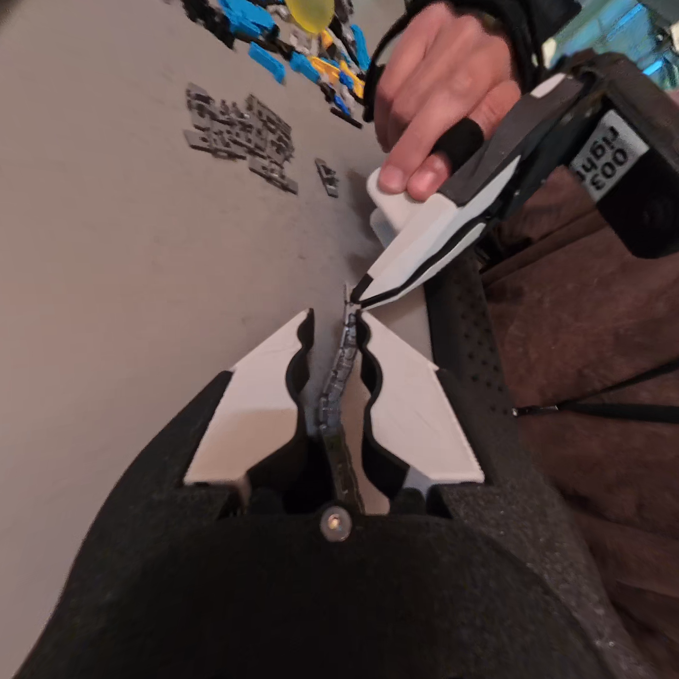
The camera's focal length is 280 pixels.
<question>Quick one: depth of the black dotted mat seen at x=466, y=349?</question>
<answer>26.3cm</answer>
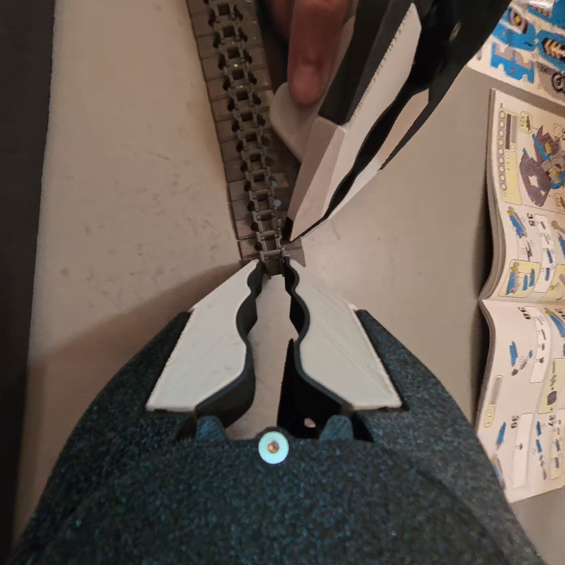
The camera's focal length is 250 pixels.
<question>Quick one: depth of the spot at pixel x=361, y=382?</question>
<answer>6.9cm</answer>
